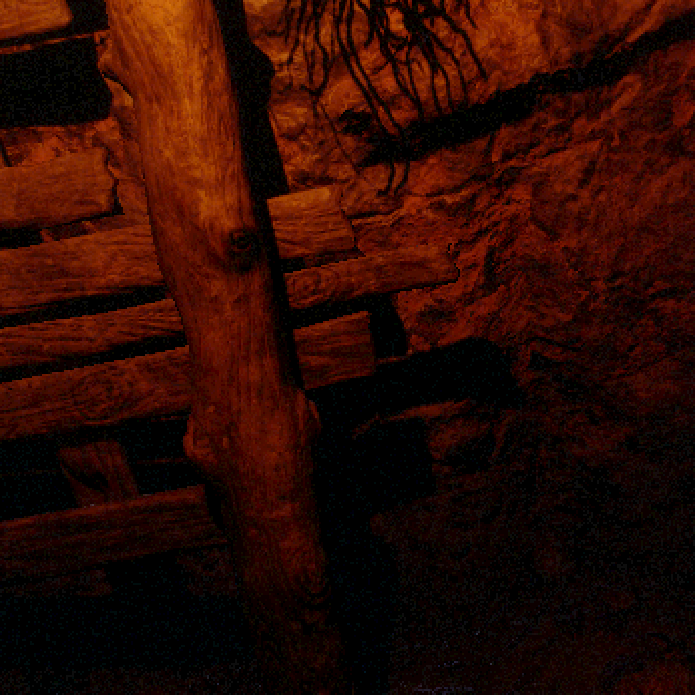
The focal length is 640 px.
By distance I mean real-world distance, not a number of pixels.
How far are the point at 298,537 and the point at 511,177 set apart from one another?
170 cm

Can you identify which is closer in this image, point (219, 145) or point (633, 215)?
point (219, 145)

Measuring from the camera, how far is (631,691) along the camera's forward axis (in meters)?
2.30

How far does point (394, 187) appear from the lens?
279 cm

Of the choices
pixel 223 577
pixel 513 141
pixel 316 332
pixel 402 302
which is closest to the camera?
pixel 316 332

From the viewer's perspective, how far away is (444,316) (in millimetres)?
2946

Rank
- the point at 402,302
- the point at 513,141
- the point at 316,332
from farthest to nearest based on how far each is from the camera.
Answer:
the point at 402,302 → the point at 513,141 → the point at 316,332

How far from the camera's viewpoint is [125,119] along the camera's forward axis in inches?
116

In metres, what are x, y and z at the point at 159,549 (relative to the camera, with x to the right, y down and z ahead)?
(-0.70, 0.75, 2.69)

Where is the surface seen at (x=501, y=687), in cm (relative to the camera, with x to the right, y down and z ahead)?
(64, 136, 276)

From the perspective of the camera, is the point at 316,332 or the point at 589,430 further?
the point at 589,430

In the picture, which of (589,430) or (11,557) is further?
(589,430)

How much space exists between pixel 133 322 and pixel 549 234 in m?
1.78

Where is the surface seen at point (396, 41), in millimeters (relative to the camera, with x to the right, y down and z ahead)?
(209, -1294, 2553)

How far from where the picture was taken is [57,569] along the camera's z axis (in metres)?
2.76

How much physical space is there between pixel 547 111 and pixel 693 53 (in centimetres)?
67

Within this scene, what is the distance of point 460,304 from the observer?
2915mm

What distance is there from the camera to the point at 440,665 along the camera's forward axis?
301 cm

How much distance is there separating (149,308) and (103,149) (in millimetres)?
621

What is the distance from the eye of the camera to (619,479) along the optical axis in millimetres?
3161

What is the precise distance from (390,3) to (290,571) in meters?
2.20

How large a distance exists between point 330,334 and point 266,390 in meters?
0.35

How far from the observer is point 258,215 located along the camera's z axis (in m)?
2.25
